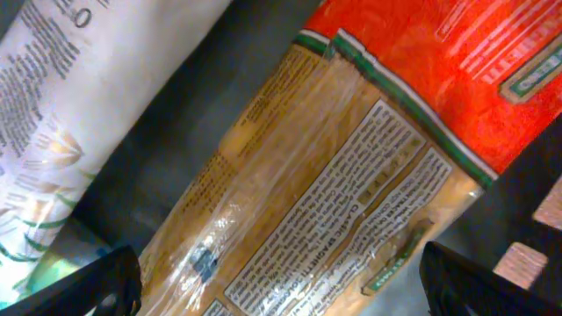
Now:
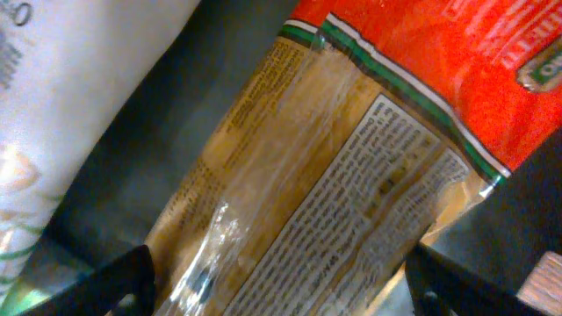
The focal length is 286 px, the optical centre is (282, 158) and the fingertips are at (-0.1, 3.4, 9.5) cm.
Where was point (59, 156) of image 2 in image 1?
[99, 140]
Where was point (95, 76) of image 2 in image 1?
[135, 72]
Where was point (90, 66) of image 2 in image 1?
[132, 63]
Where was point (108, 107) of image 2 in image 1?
[142, 99]
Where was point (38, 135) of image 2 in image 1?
[85, 120]
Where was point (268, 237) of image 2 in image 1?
[275, 219]
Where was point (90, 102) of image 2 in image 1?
[129, 94]
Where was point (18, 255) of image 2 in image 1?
[53, 226]
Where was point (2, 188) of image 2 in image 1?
[49, 164]
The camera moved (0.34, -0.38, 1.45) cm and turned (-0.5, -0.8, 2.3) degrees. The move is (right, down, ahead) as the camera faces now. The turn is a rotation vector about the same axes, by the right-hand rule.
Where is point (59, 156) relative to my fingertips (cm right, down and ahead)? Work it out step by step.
Same point in image 1: (99, 140)
Lens distortion: small
Corrected for the turn = (99, 140) rotated by (0.5, 0.8, -2.3) degrees = (104, 145)
Disparity in x = 104 - 59 = 45 px
Pixels from centre = 104 - 282 = -178 px
Depth = (focal length × move right - pixels from centre × move ahead) / disparity = (286 × 0.34 - (-178) × 1.45) / 45 = (97.24 - (-258.1)) / 45 = 355.34 / 45 = 7.9 cm
Right of the camera = (x - centre x) × depth / focal length = (59 - 282) × 7.9 / 286 = -6.2 cm
Down from the camera = (y - centre y) × depth / focal length = (156 - 158) × 7.9 / 286 = -0.1 cm
From the fingertips = (right, down, depth) - fingertips = (-6.2, -0.1, 7.9) - (-0.1, 3.4, 9.5) = (-6.1, -3.5, -1.6) cm
Between the fingers? no
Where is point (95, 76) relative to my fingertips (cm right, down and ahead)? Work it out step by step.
Same point in image 1: (135, 72)
Lens distortion: small
Corrected for the turn = (135, 72) rotated by (0.5, 0.8, -2.3) degrees = (136, 76)
Disparity in x = 136 - 95 = 41 px
Pixels from centre = 136 - 282 = -146 px
Depth = (focal length × move right - pixels from centre × move ahead) / disparity = (286 × 0.34 - (-146) × 1.45) / 41 = (97.24 - (-211.7)) / 41 = 308.94 / 41 = 7.5 cm
Right of the camera = (x - centre x) × depth / focal length = (95 - 282) × 7.5 / 286 = -4.9 cm
Down from the camera = (y - centre y) × depth / focal length = (76 - 158) × 7.5 / 286 = -2.2 cm
From the fingertips = (right, down, depth) - fingertips = (-4.9, -2.2, 7.5) - (-0.1, 3.4, 9.5) = (-4.8, -5.6, -2.0) cm
Between the fingers? no
